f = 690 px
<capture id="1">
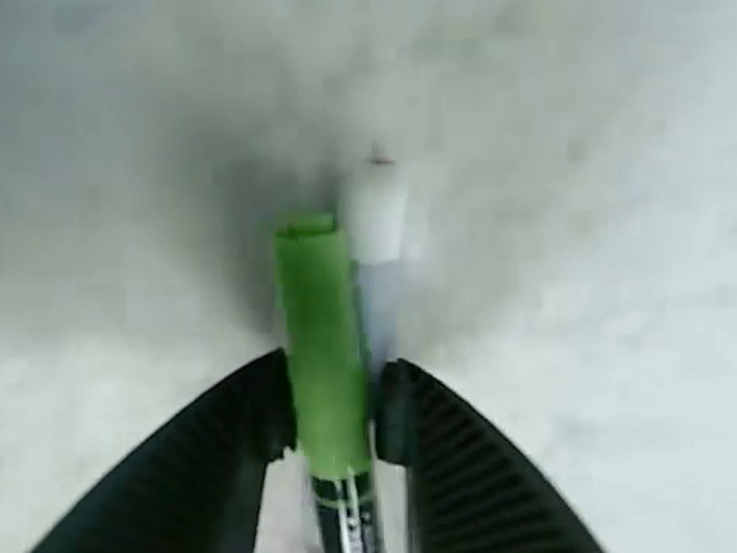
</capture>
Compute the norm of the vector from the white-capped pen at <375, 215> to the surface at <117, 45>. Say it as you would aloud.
five centimetres
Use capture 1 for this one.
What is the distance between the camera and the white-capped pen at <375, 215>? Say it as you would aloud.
thirteen centimetres
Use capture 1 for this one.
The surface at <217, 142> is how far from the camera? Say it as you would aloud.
twelve centimetres
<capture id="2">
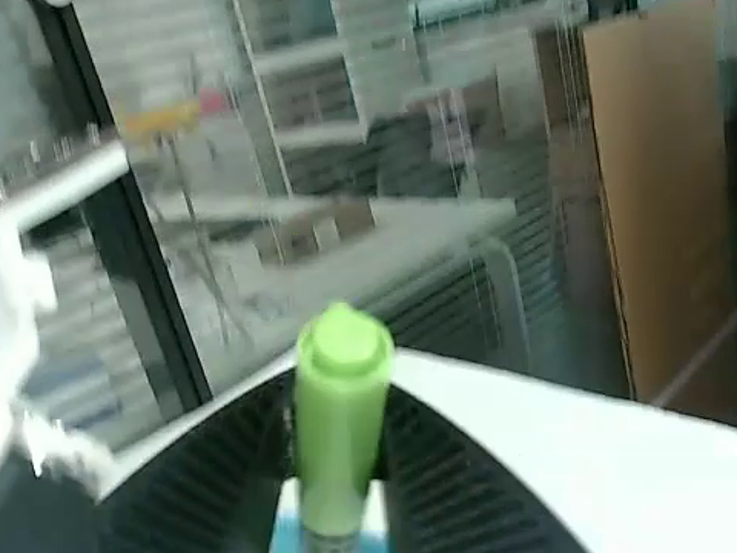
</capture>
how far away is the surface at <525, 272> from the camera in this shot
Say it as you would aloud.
one hundred thirteen centimetres
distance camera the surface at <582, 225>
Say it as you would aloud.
one hundred twenty centimetres
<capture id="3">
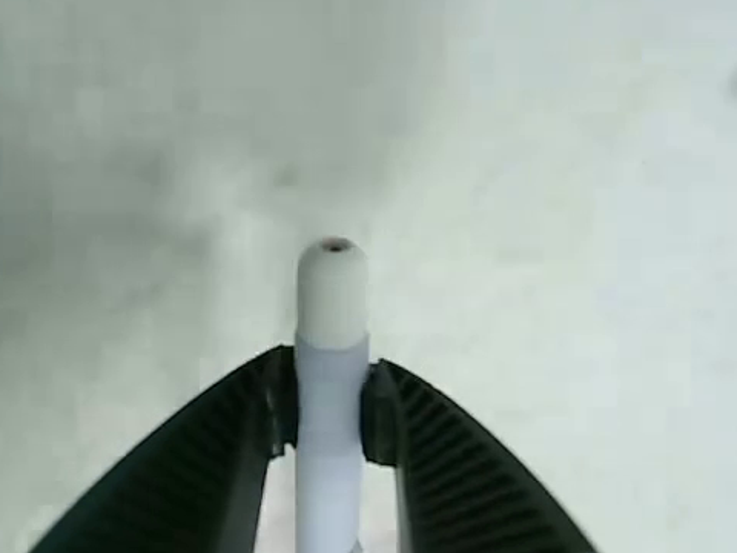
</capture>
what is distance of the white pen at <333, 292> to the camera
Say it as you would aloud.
twelve centimetres
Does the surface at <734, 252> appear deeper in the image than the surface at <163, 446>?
yes
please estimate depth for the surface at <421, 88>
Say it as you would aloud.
fifteen centimetres
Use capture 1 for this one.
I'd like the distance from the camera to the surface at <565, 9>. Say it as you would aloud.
eleven centimetres
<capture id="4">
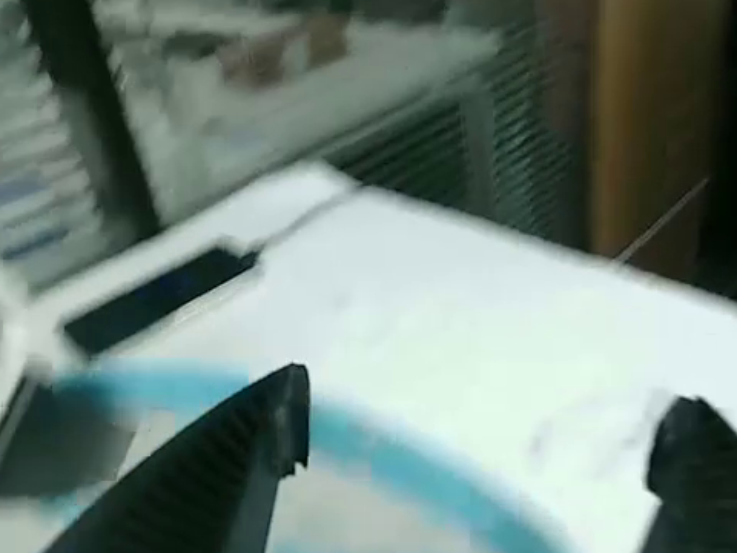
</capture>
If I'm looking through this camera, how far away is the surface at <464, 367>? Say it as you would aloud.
forty-five centimetres
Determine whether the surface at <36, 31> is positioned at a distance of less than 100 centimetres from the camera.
yes
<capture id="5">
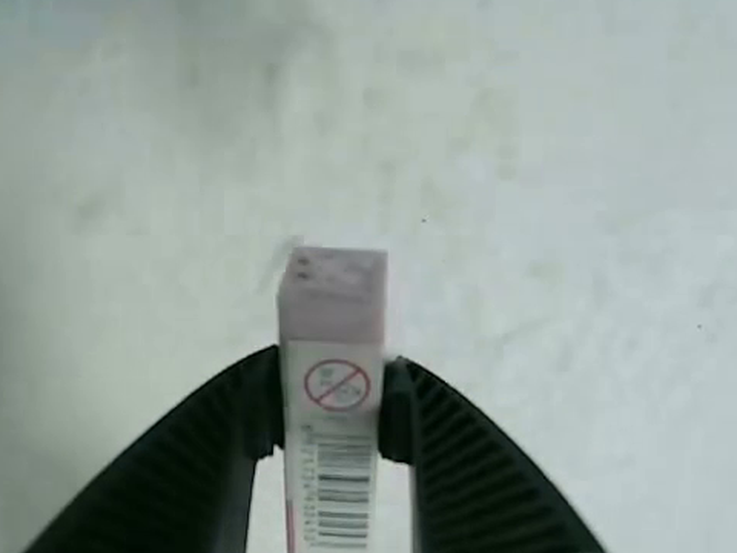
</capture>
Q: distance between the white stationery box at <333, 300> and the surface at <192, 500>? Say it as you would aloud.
four centimetres
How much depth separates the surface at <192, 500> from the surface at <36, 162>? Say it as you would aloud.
thirteen centimetres
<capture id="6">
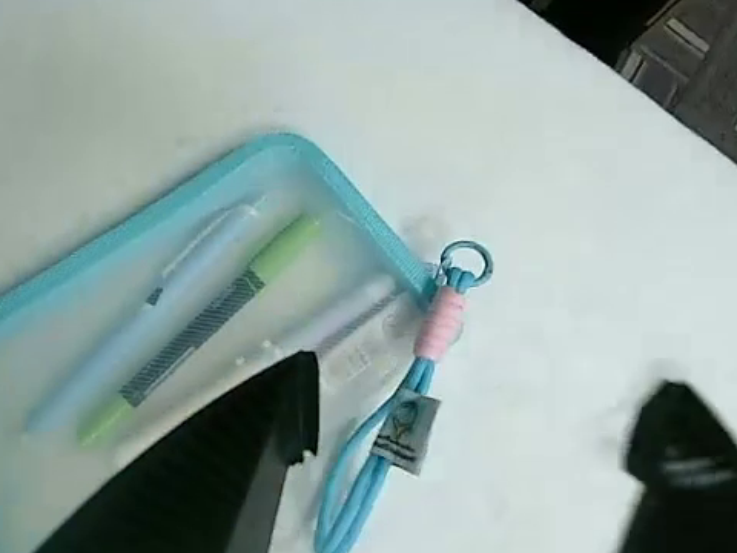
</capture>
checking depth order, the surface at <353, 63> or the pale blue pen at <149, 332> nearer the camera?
the pale blue pen at <149, 332>
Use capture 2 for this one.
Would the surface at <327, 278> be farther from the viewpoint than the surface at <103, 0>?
yes
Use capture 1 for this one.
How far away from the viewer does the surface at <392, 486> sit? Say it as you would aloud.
fifteen centimetres
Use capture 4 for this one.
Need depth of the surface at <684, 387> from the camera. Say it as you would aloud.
forty centimetres
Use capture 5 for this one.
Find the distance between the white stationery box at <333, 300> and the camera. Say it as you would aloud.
twelve centimetres
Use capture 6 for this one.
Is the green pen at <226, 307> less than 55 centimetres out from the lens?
yes
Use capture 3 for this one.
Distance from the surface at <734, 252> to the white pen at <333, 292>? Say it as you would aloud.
eleven centimetres
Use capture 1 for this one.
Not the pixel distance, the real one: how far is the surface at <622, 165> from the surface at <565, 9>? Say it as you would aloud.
three centimetres
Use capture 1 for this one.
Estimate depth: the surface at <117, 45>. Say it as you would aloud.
twelve centimetres
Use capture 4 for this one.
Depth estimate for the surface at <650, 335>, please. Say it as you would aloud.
forty-four centimetres
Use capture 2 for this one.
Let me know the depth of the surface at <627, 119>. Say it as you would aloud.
one hundred twenty-two centimetres
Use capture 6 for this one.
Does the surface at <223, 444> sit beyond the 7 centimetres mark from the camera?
yes
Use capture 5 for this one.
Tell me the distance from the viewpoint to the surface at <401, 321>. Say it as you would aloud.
twenty-five centimetres
